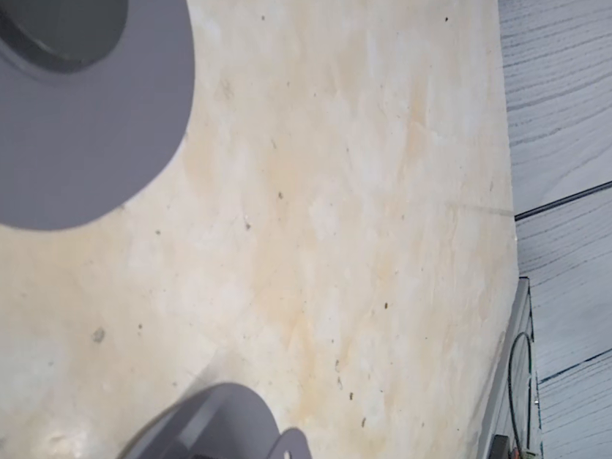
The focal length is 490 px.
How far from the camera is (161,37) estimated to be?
11.4cm

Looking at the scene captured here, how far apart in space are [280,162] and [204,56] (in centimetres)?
4.2

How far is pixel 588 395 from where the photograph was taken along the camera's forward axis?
652mm

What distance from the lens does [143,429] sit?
101 millimetres

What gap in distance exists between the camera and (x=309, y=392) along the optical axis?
172 mm

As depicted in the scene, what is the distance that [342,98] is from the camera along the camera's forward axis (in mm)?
205

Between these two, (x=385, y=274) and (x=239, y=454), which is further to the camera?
(x=385, y=274)

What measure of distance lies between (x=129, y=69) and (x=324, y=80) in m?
0.10

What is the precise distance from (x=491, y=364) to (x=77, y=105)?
1.468ft

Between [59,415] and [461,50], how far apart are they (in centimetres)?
35.8

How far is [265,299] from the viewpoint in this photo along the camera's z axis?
0.491ft

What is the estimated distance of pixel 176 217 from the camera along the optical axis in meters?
0.12

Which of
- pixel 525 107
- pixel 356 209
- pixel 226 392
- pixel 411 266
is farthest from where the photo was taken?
pixel 525 107

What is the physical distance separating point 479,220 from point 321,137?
26.8cm

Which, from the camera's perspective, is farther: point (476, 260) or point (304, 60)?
point (476, 260)

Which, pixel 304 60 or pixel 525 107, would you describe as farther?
pixel 525 107

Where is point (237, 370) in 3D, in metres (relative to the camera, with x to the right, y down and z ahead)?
(-0.019, 0.038, 0.135)

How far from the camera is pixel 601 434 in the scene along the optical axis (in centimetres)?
66.7

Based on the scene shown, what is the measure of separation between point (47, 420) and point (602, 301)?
0.63 meters

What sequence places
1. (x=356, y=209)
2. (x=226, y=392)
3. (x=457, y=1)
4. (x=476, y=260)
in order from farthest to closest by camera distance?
(x=476, y=260) → (x=457, y=1) → (x=356, y=209) → (x=226, y=392)

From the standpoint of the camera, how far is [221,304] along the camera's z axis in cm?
13.0

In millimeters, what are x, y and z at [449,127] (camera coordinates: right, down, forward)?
(84, -56, 348)

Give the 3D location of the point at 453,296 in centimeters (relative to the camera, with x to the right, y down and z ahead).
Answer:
(9.3, 4.5, 35.3)
